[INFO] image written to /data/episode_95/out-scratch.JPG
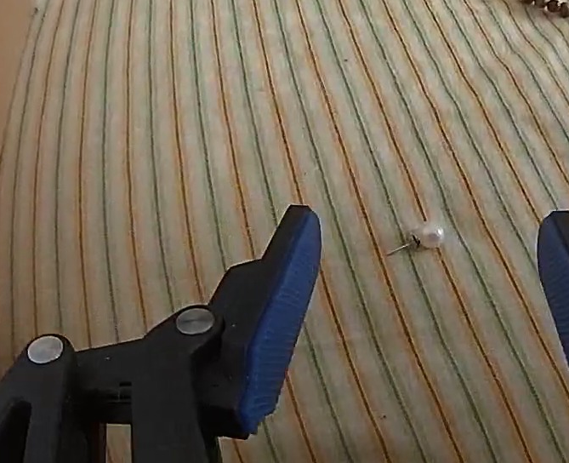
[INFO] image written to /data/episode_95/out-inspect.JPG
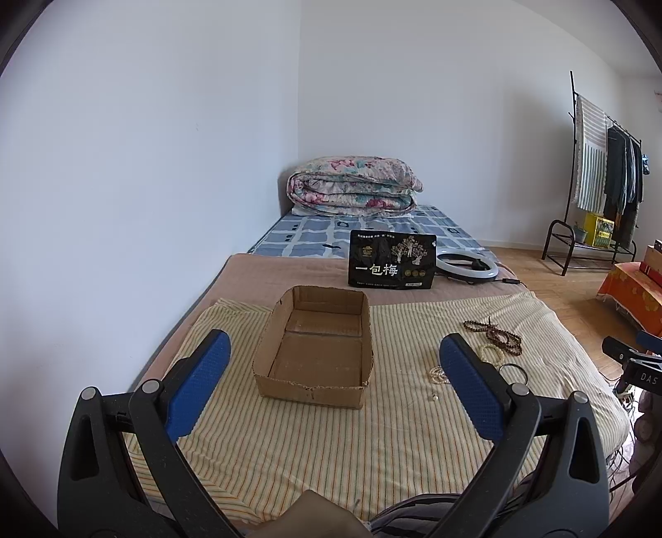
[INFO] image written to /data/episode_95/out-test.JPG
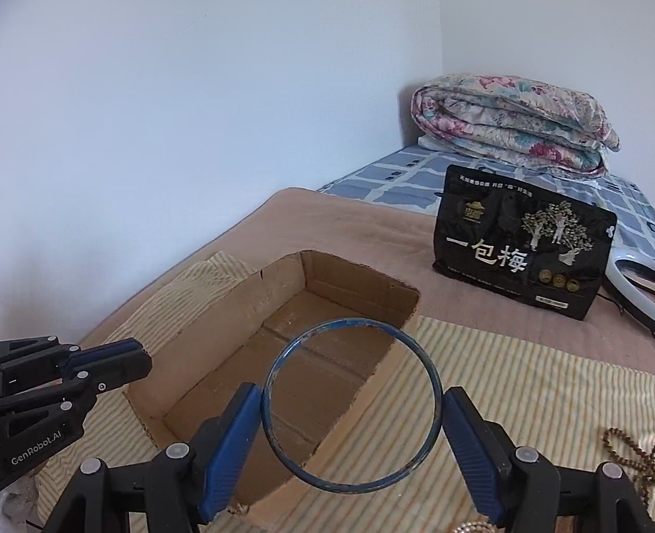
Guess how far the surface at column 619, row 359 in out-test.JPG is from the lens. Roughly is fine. 26 centimetres
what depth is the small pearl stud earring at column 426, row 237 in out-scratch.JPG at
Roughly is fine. 16 centimetres
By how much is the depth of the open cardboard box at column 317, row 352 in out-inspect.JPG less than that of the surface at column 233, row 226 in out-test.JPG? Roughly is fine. 18 centimetres
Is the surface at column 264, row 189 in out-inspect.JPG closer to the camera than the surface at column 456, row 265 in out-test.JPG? nope
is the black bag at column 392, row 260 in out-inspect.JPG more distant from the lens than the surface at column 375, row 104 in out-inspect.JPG nope
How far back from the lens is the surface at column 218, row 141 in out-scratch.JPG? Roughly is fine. 18 centimetres
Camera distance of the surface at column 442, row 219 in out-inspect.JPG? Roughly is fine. 144 centimetres
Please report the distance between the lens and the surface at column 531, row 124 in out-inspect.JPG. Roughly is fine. 143 centimetres
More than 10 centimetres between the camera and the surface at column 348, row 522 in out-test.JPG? yep
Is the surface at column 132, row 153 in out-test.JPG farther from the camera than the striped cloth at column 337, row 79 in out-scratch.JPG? yep
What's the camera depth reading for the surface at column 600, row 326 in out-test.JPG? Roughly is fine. 31 centimetres
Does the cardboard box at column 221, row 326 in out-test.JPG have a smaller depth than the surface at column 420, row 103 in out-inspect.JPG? yep
